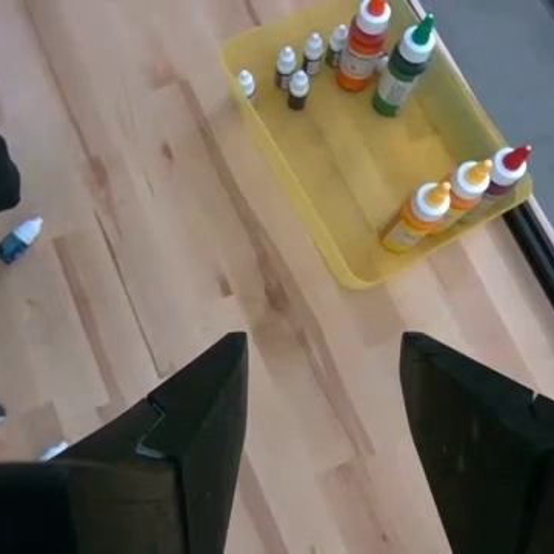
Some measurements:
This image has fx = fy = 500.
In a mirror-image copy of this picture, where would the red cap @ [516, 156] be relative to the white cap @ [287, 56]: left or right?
Left.
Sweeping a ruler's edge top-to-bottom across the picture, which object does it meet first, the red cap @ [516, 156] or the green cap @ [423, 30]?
The green cap.
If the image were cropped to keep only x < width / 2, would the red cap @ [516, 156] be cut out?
Yes.
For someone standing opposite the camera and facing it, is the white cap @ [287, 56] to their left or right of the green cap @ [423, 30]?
Right.
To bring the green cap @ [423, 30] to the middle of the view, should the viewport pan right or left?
Right.
